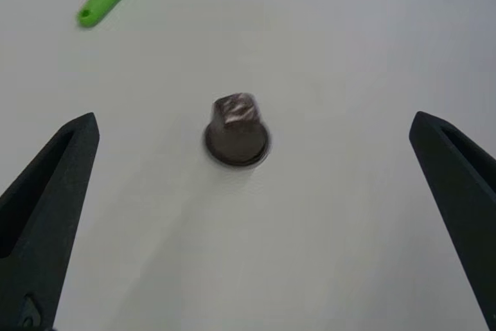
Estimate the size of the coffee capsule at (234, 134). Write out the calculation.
True size ≈ 3.8 cm
Edge pixels: (222, 97), (245, 166)
Size in the image = sqrt((245 - 222)^2 + (166 - 97)^2) = 73 px
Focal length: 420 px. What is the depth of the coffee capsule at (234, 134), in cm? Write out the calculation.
Distance from the camera = focal length * true size / size in the image = 420 * 3.8 / 73 = 21.9 cm
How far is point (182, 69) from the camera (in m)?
0.257
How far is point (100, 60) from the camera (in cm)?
26.4
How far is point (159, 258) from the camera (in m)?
0.186
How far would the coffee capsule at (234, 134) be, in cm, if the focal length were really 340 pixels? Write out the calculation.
Distance from the camera = focal length * true size / size in the image = 340 * 3.8 / 73 = 17.7 cm
